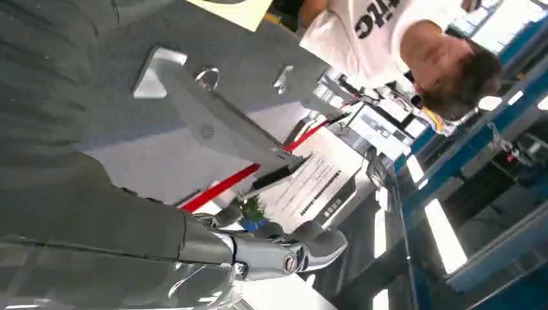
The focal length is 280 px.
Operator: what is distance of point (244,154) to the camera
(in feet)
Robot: 5.1 ft
